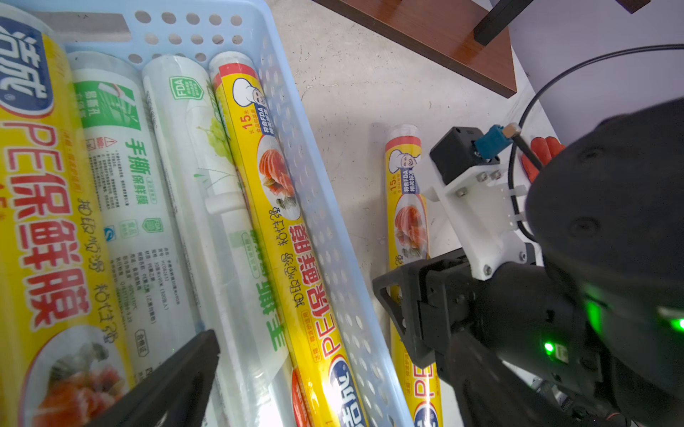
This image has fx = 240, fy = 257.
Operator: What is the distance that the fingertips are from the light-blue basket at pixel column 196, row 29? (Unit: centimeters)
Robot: The gap is 22.2 centimeters.
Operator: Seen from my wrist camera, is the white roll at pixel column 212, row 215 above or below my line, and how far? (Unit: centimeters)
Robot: That's 1.0 centimeters up, gripper frame.
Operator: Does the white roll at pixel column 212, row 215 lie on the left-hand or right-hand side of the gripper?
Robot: Looks like left.
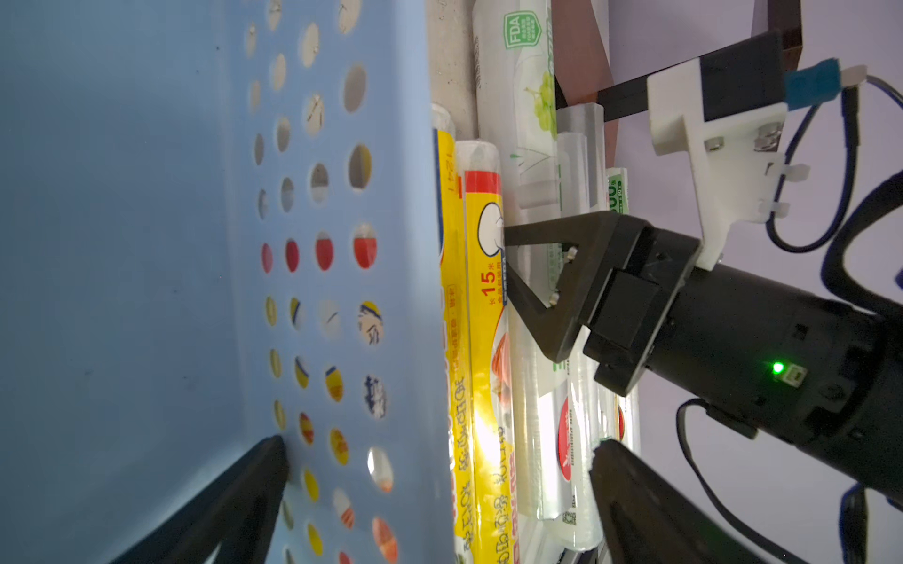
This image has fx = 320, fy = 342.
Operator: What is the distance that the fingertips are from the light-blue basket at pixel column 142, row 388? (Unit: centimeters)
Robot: The gap is 8.9 centimeters.
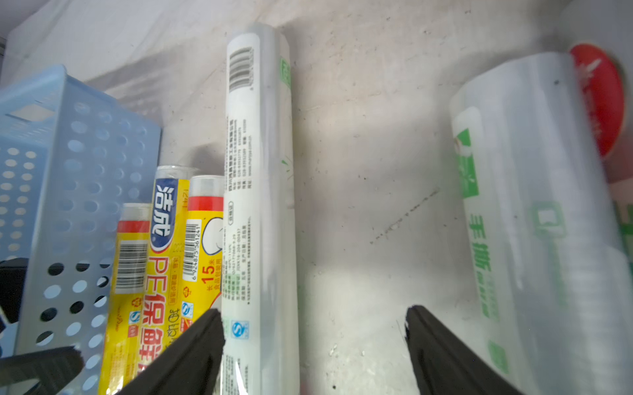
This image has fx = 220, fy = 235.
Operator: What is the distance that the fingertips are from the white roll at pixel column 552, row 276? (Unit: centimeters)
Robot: The gap is 9.4 centimeters.
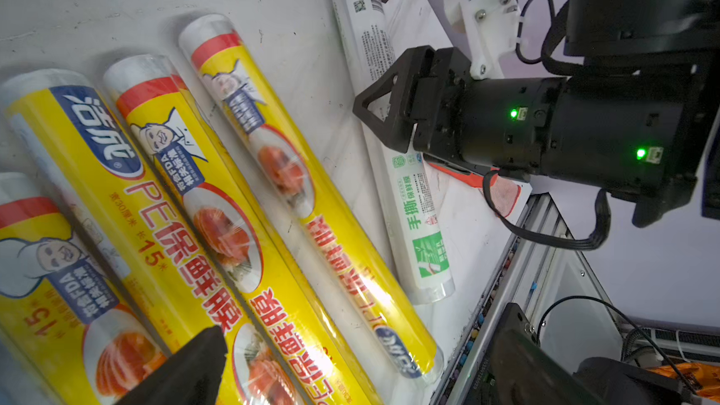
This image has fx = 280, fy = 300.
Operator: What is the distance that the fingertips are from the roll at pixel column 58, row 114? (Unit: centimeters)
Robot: The gap is 17.9 centimeters.
